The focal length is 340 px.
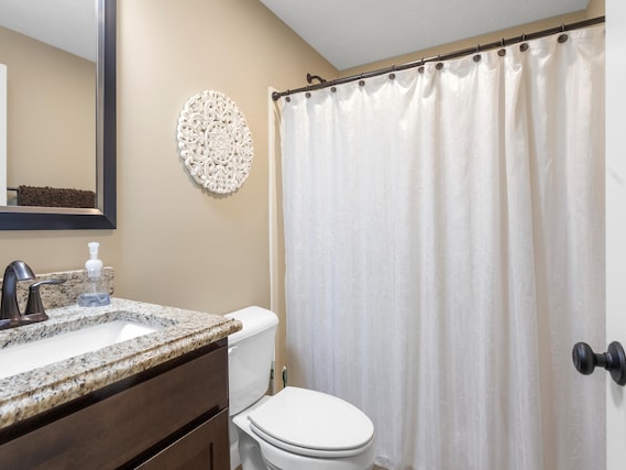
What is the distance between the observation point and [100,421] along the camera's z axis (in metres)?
0.59

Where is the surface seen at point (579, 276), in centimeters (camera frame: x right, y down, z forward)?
(103, 16, 133)

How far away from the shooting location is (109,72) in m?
1.14

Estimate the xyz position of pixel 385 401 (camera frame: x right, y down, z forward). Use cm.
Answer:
(37, 84, 172)

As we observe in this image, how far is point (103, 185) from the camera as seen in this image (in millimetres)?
1131

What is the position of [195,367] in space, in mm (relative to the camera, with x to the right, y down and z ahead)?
(-271, 304, 778)

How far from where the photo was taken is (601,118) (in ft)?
4.18

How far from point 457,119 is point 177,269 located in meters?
1.37

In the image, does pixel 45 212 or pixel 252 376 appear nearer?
pixel 45 212

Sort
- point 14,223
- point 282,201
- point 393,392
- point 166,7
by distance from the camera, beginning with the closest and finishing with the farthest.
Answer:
1. point 14,223
2. point 166,7
3. point 393,392
4. point 282,201

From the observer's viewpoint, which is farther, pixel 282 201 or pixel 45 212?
pixel 282 201

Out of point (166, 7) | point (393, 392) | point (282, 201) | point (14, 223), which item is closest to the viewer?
point (14, 223)

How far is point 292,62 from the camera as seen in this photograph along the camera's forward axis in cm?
210

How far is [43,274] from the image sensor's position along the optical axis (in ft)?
3.29

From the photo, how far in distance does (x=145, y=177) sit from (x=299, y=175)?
851 mm

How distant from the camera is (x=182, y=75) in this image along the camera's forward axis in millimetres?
1403

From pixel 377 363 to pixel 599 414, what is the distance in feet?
2.87

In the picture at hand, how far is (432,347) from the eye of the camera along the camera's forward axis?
1.57 m

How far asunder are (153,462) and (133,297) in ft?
2.26

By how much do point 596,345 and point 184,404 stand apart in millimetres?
1488

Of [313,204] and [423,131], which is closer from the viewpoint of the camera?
[423,131]

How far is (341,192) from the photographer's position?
70.8 inches

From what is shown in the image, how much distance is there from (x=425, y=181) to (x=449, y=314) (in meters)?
0.62
